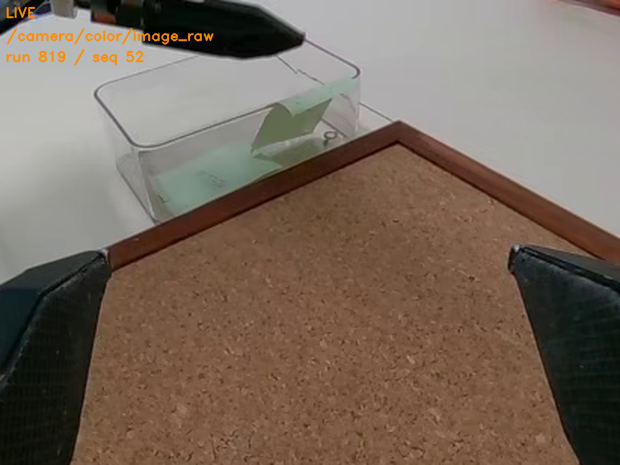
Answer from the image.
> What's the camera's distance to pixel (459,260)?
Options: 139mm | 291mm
291mm
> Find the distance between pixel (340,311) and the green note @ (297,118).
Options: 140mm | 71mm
140mm
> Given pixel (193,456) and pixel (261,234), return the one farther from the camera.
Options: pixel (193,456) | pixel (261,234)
pixel (261,234)
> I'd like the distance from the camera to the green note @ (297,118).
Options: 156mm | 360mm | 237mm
360mm
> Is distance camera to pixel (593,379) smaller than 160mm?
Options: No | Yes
Yes
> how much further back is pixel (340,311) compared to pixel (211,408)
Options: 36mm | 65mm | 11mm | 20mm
36mm
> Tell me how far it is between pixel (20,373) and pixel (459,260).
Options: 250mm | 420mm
250mm
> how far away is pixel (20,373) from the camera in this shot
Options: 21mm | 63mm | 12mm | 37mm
63mm
